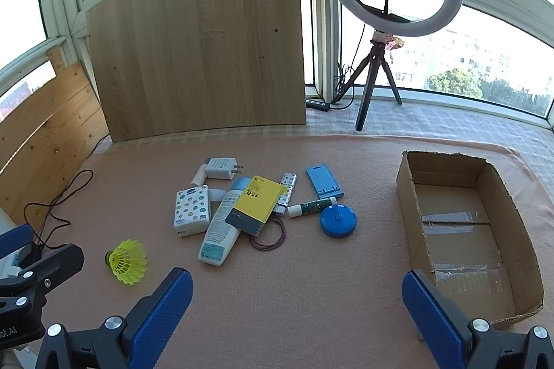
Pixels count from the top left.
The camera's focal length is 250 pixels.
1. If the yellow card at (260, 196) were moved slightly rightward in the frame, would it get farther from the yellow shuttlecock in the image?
Yes
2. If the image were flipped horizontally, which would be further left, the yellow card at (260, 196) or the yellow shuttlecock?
The yellow card
